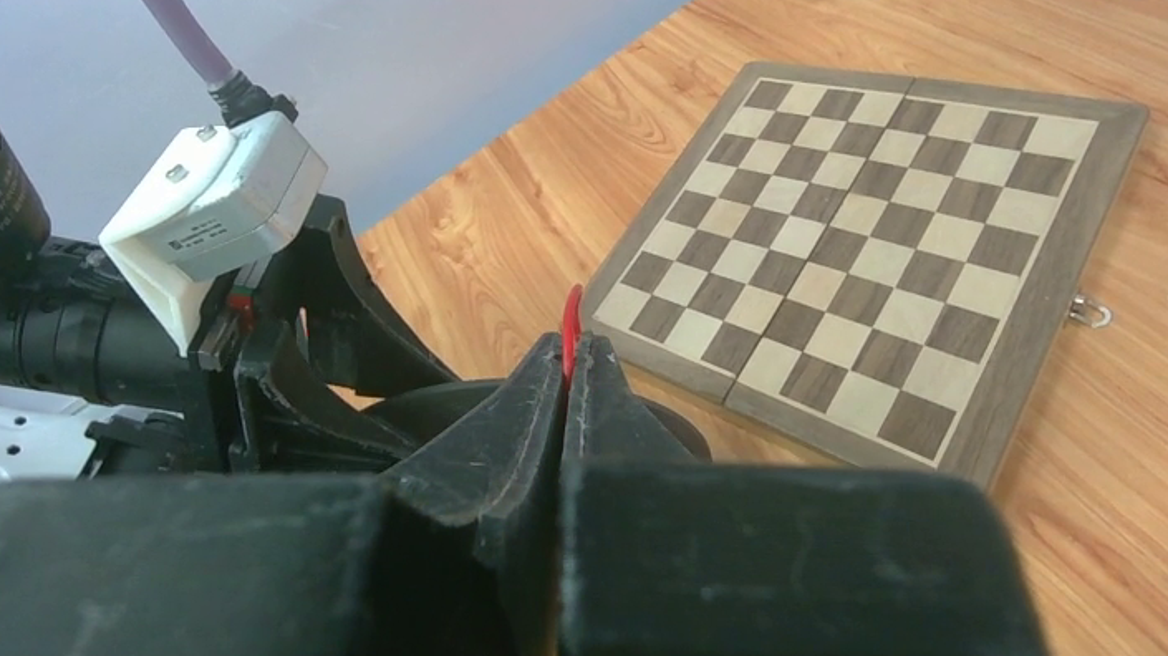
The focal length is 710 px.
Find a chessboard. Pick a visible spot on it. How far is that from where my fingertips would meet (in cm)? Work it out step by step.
Where the fingertips would meet: pixel (565, 352), depth ≈ 14.9 cm
Chessboard: pixel (837, 277), depth ≈ 44.8 cm
Ahead = object depth - fingertip depth = 44.8 - 14.9 = 29.9 cm
Right of the fingertips ≈ 15.9 cm
Down from the fingertips ≈ -1.1 cm
Straight-line distance = √(ahead² + right² + down²) = √(29.9² + 15.9² + (-1.1)²) = 33.9 cm
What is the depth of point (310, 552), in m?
0.031
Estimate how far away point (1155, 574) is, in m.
0.320
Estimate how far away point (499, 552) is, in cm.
5.4
